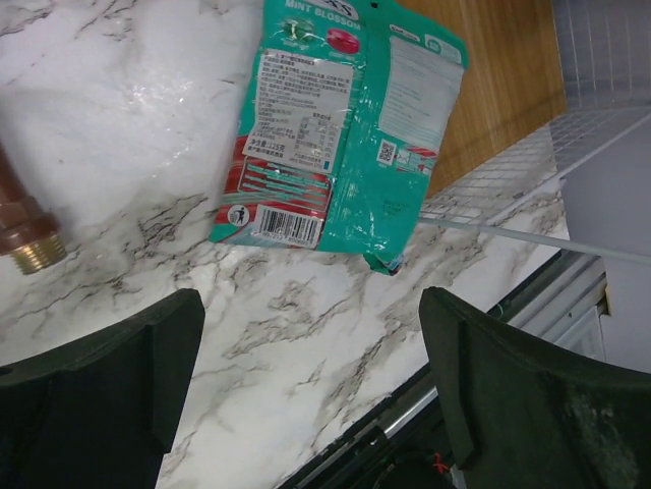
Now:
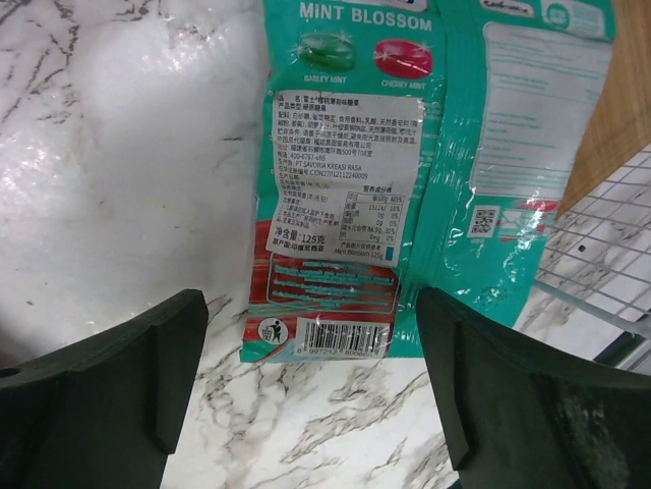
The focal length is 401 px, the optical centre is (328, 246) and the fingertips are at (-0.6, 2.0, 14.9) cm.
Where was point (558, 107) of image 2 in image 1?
[432, 91]
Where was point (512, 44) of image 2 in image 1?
[406, 49]
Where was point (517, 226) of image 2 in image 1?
[406, 162]
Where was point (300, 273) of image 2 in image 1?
[264, 171]
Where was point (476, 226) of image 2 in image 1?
[382, 154]
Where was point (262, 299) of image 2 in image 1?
[234, 189]
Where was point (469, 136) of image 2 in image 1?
[379, 94]
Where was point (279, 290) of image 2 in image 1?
[247, 183]
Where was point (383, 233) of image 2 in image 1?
[323, 151]
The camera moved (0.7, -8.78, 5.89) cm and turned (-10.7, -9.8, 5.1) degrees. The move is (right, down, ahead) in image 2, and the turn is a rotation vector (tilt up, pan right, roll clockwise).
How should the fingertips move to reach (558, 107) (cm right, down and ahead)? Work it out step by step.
Match in image 1: (432, 91)
Lens distortion: small
With the camera's turn undone = (432, 91) rotated by (10.7, 9.8, -5.1) degrees = (504, -31)
Disparity in y = -31 - 107 = -138 px
Pixels from centre = -31 - 246 = -277 px
Depth = (focal length * move down - pixels from centre * move ahead) / disparity = (401 * (-8.78) - (-277) * 5.89) / (-138) = (-3520.78 - (-1631.53)) / (-138) = -1889.25 / (-138) = 13.7 cm
Right of the camera: about 8.0 cm
Down from the camera: about -4.8 cm
Offset = (right, down, depth) - fingertips = (8.0, -4.8, 13.7) - (-0.6, 2.0, 14.9) = (8.6, -6.8, -1.2) cm
Would closing now pinch that exact spot? no
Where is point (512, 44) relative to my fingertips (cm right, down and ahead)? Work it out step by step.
Match in image 1: (406, 49)
Lens distortion: small
With the camera's turn undone = (406, 49) rotated by (10.7, 9.8, -5.1) degrees = (470, -79)
Disparity in y = -79 - 44 = -123 px
Pixels from centre = -79 - 246 = -325 px
Depth = (focal length * move down - pixels from centre * move ahead) / disparity = (401 * (-8.78) - (-325) * 5.89) / (-123) = (-3520.78 - (-1914.25)) / (-123) = -1606.53 / (-123) = 13.1 cm
Right of the camera = (x - centre x) * depth / focal length = (512 - 328) * 13.1 / 401 = 6.0 cm
Down from the camera = (y - centre y) * depth / focal length = (44 - 246) * 13.1 / 401 = -6.6 cm
Offset = (right, down, depth) - fingertips = (6.0, -6.6, 13.1) - (-0.6, 2.0, 14.9) = (6.6, -8.6, -1.8) cm
Would closing now pinch that exact spot? no
